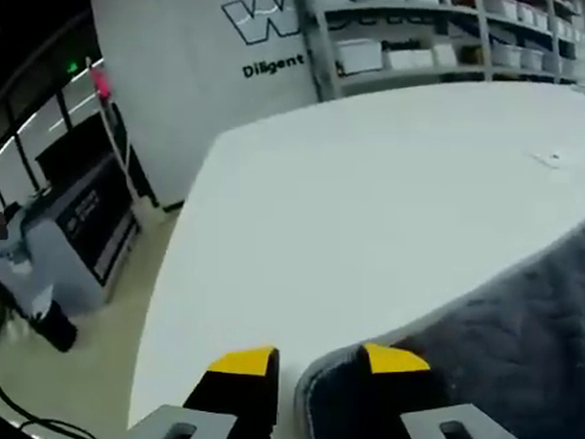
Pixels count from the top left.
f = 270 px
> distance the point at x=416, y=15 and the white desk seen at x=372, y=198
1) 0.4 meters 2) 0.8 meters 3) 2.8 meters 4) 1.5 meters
3
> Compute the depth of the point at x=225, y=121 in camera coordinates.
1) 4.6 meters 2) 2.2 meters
2
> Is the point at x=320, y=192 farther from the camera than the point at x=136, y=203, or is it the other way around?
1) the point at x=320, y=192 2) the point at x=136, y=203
2
